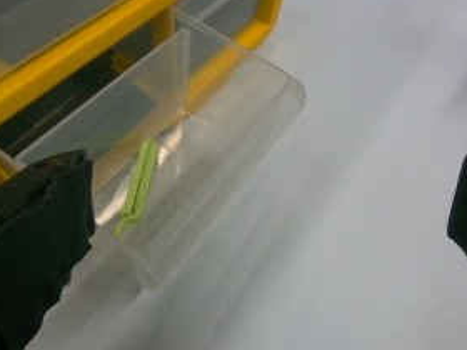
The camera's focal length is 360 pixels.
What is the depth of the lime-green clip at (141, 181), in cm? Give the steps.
Actual span ≈ 5.9 cm
Opposite edges: (126, 230), (154, 141)
Span in pixels = √((154 - 126)² + (230 - 141)²) = 93 px
Distance from the camera = focal length · actual span / span in pixels = 360 · 5.9 / 93 = 22.8 cm
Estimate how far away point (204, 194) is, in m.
0.14
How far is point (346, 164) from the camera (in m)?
0.29
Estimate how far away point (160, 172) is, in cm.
25.9
